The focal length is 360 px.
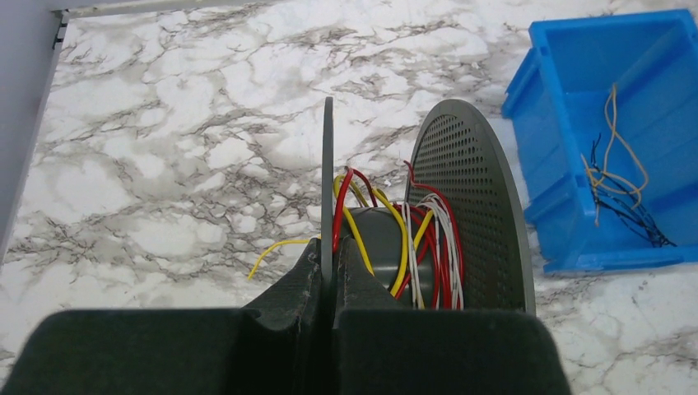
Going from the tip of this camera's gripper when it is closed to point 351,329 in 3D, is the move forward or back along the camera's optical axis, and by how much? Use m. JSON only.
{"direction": "back", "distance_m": 0.116}

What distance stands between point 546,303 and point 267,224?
1.035 feet

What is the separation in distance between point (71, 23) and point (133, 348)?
0.705m

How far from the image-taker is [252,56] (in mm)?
495

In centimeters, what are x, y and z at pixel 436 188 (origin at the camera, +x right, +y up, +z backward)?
(4.5, 0.7, -19.2)

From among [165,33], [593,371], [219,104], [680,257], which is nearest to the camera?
[680,257]

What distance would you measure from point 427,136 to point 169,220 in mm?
344

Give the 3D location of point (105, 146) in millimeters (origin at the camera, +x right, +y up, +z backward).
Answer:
(-322, 72, -460)

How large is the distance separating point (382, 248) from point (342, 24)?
0.435 m

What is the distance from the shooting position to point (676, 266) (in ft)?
1.230

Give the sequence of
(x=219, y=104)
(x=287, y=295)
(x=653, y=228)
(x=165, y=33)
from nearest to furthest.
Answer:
1. (x=287, y=295)
2. (x=653, y=228)
3. (x=219, y=104)
4. (x=165, y=33)

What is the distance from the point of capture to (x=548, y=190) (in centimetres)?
33.4

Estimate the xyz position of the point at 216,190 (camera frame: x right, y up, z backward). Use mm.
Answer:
(-164, 13, -431)

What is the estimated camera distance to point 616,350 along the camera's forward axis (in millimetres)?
353

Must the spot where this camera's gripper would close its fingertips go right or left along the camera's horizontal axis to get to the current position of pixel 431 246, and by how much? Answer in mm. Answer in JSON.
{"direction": "right", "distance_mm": 44}

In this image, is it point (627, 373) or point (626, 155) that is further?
point (626, 155)

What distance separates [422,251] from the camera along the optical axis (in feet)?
0.540

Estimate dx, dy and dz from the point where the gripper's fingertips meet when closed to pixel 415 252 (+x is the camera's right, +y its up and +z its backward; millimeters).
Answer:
(36, -4, -15)

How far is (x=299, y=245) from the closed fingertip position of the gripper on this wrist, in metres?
0.263

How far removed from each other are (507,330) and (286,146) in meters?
0.432

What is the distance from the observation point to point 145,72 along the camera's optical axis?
0.496 meters

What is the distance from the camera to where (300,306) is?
0.078 metres

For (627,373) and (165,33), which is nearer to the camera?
(627,373)

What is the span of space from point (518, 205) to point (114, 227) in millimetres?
456

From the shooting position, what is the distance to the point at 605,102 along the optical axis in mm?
431

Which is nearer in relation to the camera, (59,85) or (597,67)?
(597,67)

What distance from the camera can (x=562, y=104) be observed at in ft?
1.044
